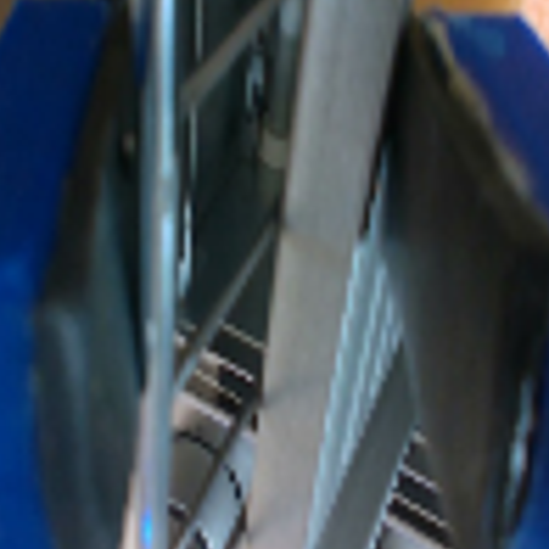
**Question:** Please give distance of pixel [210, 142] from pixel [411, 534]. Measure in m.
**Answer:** distance from pixel [210, 142] to pixel [411, 534] is roughly 0.146 metres

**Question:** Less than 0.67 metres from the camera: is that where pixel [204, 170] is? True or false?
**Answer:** True.

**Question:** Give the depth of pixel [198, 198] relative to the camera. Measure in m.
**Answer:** Relative to the camera, pixel [198, 198] sits at a depth of 0.297 metres.

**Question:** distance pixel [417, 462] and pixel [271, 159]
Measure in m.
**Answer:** The vector from pixel [417, 462] to pixel [271, 159] has a length of 0.127 metres.

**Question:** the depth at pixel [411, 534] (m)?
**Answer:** The depth at pixel [411, 534] is 0.238 metres.

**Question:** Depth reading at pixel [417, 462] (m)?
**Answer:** In camera coordinates, pixel [417, 462] has a depth of 0.244 metres.

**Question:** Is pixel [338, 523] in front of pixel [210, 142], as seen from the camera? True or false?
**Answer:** True.

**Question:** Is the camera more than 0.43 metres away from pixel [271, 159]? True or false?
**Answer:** False.

